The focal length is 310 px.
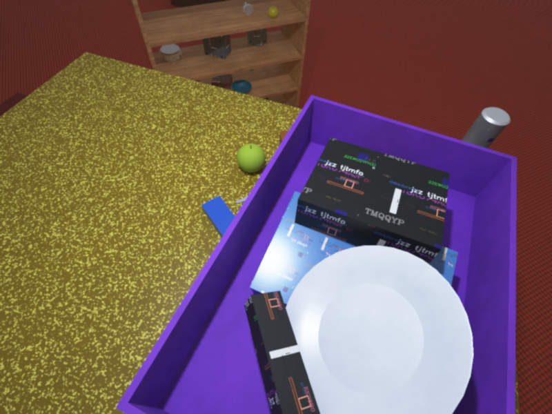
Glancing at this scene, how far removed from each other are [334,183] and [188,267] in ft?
0.96

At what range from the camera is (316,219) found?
0.49 meters

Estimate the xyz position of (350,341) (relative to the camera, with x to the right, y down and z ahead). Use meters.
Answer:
(0.098, 0.178, 0.413)

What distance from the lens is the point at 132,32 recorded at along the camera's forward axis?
7.815ft

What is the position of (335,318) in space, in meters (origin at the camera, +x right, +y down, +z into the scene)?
(0.084, 0.156, 0.440)

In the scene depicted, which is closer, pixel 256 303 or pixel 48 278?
pixel 256 303

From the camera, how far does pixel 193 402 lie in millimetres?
440

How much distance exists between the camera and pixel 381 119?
617 millimetres

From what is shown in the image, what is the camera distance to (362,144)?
683mm

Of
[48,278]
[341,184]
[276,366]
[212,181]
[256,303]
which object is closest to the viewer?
[276,366]

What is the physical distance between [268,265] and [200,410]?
0.718ft

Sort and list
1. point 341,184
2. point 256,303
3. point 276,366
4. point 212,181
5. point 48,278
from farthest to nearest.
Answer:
point 212,181, point 48,278, point 341,184, point 256,303, point 276,366

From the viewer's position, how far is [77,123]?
29.48 inches

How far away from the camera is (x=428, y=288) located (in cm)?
39.1

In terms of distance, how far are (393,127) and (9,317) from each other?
744 millimetres

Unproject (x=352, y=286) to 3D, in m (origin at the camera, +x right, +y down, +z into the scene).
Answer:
(0.111, 0.114, 0.454)

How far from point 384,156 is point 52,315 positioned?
1.995ft

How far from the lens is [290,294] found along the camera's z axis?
475mm

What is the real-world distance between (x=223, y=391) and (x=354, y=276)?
24.9 cm

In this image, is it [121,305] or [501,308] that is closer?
[501,308]

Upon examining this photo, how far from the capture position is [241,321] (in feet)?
1.65

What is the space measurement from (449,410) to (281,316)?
201 millimetres
